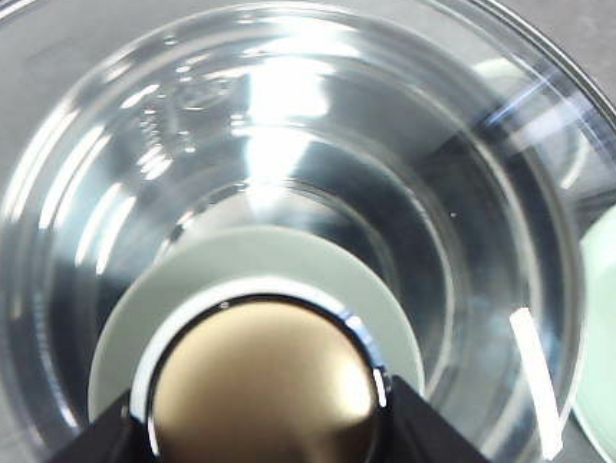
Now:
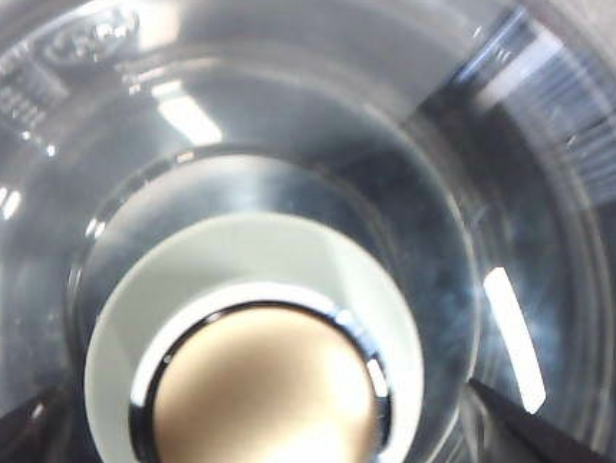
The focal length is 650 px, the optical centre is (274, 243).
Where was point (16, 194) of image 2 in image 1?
[135, 198]
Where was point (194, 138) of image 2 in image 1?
[257, 173]
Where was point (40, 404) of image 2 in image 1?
on the gripper
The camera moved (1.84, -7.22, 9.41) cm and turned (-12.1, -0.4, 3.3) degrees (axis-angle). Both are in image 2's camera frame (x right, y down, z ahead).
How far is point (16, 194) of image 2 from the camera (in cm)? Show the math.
Match in image 1: (135, 198)
Lens distortion: small
With the camera's turn undone = (135, 198) rotated by (12.1, 0.4, -3.3) degrees = (128, 65)
Parallax in y = 65 − 194 = -129 px
Pixels from centre = 65 − 243 = -178 px
Depth = (focal length × move down − pixels from centre × move ahead) ÷ parallax = (650 × (-7.22) − (-178) × 9.41) ÷ (-129) = (-4693 − (-1674.98)) ÷ (-129) = -3018.02 ÷ (-129) = 23.4 cm
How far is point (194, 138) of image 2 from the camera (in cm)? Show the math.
Match in image 1: (257, 173)
Lens distortion: small
With the camera's turn undone = (257, 173) rotated by (12.1, 0.4, -3.3) degrees = (253, 30)
Parallax in y = 30 − 138 = -108 px
Pixels from centre = 30 − 243 = -213 px
Depth = (focal length × move down − pixels from centre × move ahead) ÷ parallax = (650 × (-7.22) − (-213) × 9.41) ÷ (-108) = (-4693 − (-2004.33)) ÷ (-108) = -2688.67 ÷ (-108) = 24.9 cm
